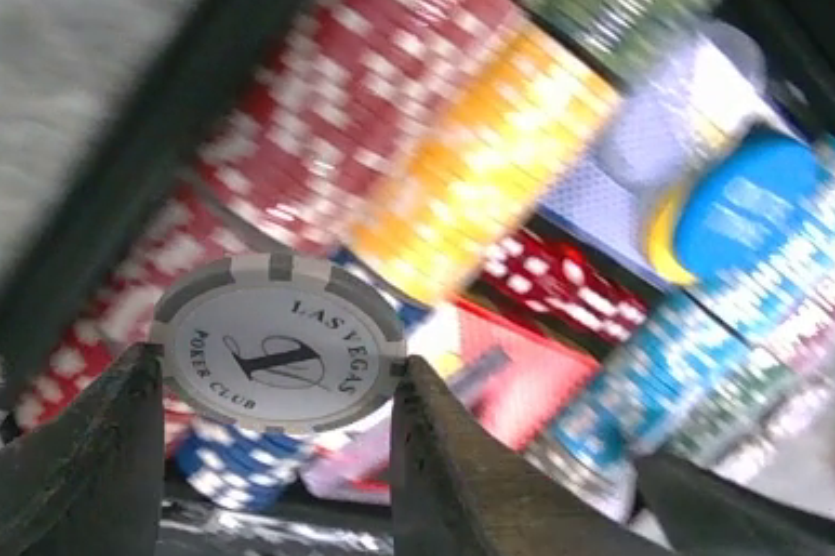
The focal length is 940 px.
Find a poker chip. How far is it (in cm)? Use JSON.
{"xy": [405, 18], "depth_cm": 17.8}
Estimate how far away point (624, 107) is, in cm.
23.4
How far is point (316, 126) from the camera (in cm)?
18.6
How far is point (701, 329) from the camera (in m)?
0.309
